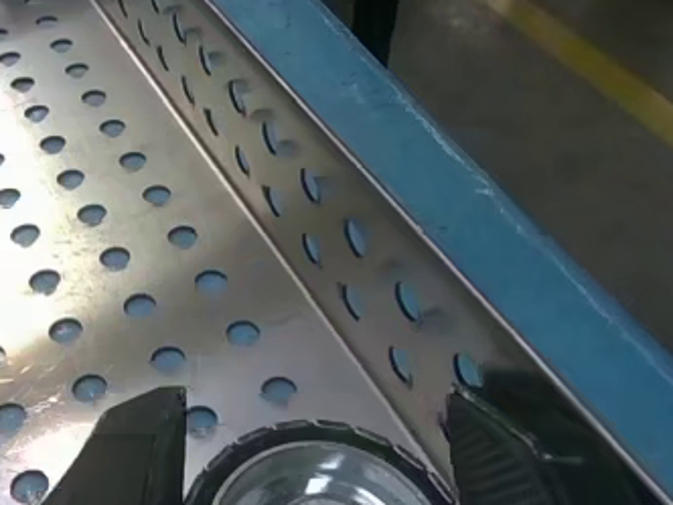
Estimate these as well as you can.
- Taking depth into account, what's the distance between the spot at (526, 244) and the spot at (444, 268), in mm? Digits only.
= 30
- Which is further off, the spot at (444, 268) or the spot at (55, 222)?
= spot at (55, 222)
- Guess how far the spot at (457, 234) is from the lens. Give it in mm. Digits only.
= 136
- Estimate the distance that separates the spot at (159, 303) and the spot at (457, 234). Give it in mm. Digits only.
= 62
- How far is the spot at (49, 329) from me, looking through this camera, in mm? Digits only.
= 153
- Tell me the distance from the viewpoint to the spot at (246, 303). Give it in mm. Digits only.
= 160
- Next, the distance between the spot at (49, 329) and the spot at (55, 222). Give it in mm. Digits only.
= 32
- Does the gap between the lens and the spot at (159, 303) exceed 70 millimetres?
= Yes.
